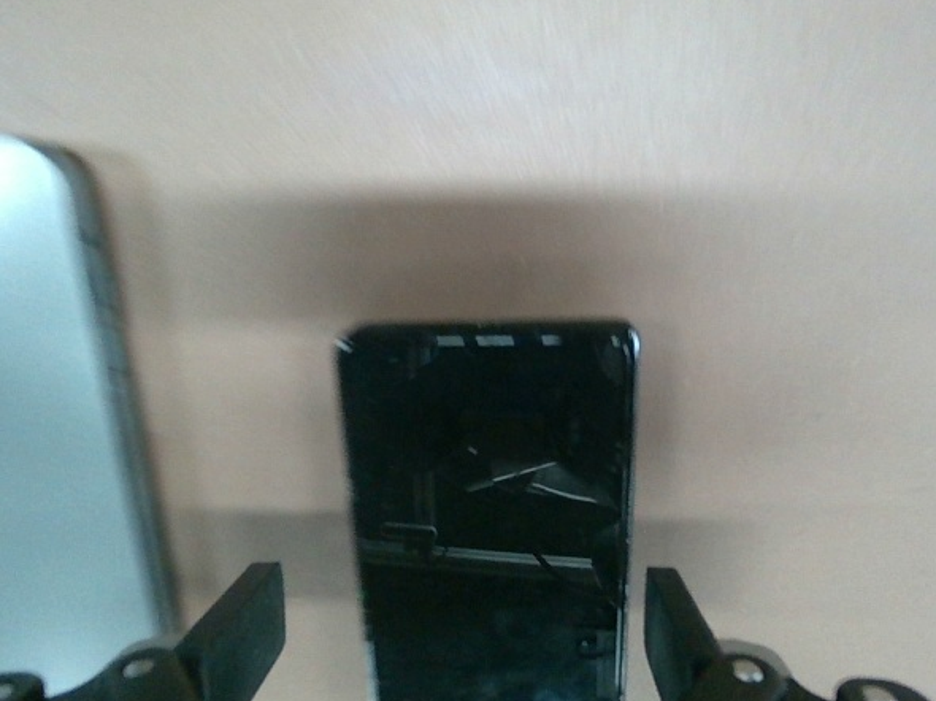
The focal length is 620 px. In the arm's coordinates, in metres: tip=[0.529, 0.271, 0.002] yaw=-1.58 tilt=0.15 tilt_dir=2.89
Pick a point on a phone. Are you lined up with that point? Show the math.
Phone: pixel (484, 498)
Going straight down, the gripper lands at: (471, 581)
Error right in the picture: about 0.005 m
Error up in the picture: about 0.029 m
Picture right, in the arm's axes = (cos(yaw), sin(yaw)) = (cos(-1.58), sin(-1.58)) = (-0.009, -1.000)
Picture up, in the arm's axes = (-sin(yaw), cos(yaw)) = (1.000, -0.009)
Move = error right * picture right + error up * picture up = 0.005 * (-0.009, -1.000) + 0.029 * (1.000, -0.009) = (0.029, -0.005) m
Target = tip + move = (0.529, 0.271) + (0.029, -0.005) = (0.558, 0.266) m
Distance to move = sqrt(0.029^2 + (-0.005)^2) = 0.029 m
Lined up (within 0.02 m)? 0.029 >= 0.02, so no
